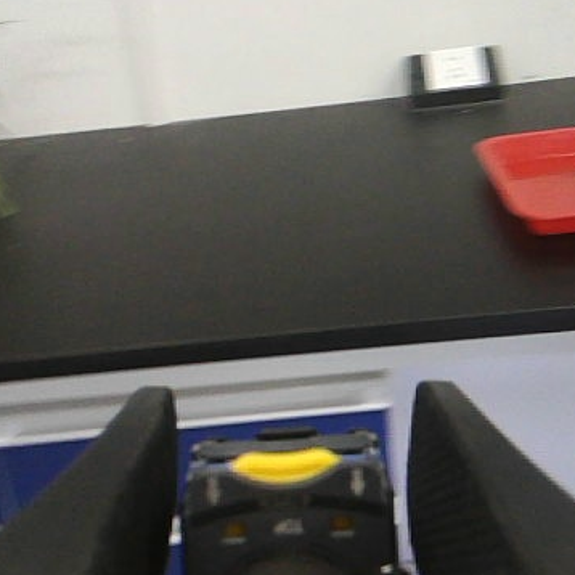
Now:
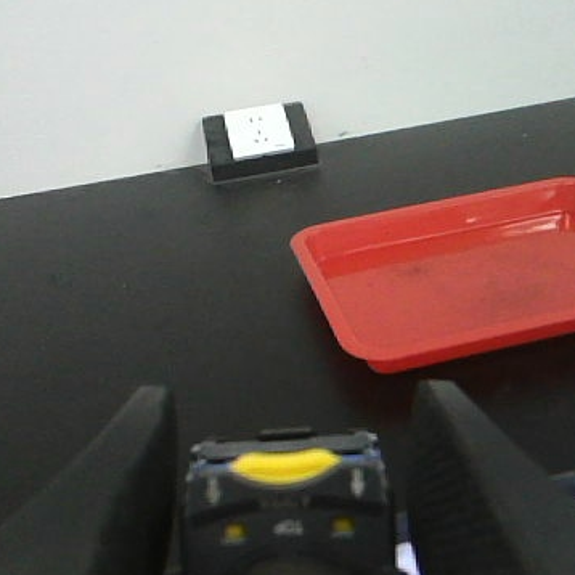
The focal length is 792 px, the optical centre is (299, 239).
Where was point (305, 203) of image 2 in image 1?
[488, 126]
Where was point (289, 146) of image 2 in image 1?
[482, 82]
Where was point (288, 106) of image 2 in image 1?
[479, 50]
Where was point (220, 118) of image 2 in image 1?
[425, 56]
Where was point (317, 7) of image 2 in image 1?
out of view
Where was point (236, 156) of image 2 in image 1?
[435, 88]
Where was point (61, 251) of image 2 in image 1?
[289, 151]
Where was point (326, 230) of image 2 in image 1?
[506, 140]
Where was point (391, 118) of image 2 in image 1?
[571, 65]
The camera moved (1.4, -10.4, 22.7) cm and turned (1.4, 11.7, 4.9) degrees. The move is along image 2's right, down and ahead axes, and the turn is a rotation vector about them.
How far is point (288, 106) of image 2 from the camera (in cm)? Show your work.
In image 1: (479, 50)
Lens distortion: small
Without the rotation = (479, 50) rotated by (-1.4, -11.7, -4.9) degrees = (299, 67)
Shift in y = 67 - 106 = -39 px
Pixels from centre = 67 - 239 = -172 px
Depth = (focal length · move down - pixels from centre · move ahead) / shift = (792 · (-10.4) - (-172) · 22.7) / (-39) = (-8236.8 - (-3904.4)) / (-39) = -4332.4 / (-39) = 111.1 cm
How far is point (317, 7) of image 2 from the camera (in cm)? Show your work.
In image 1: out of view, so can't triangulate
Depth by eye ≈ 110.2 cm
